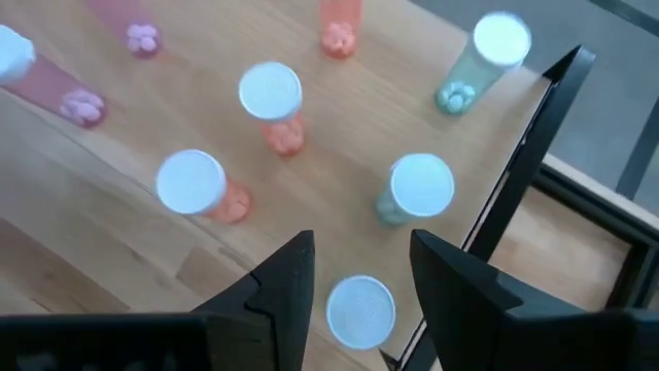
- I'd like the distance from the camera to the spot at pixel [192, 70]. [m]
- It's 0.207 metres away.
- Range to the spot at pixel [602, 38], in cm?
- It's roughly 131.9 centimetres from the lens.
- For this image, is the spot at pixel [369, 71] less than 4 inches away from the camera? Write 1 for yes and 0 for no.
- 0
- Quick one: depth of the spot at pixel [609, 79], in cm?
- About 128.2 centimetres from the camera.
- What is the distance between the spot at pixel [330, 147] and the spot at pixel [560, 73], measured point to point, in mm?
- Straight line: 139 millimetres.
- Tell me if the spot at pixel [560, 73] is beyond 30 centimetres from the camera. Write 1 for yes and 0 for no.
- 0
